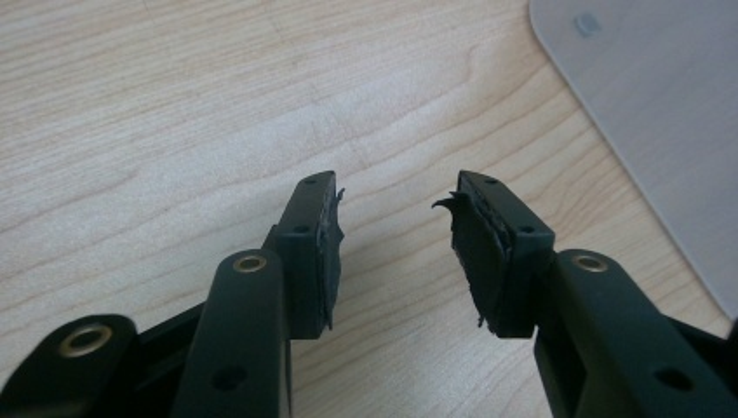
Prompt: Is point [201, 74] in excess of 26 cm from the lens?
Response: No

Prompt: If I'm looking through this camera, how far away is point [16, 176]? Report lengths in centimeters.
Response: 11.6

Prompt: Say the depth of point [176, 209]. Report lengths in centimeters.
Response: 12.1

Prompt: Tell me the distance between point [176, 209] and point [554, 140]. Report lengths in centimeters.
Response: 14.1

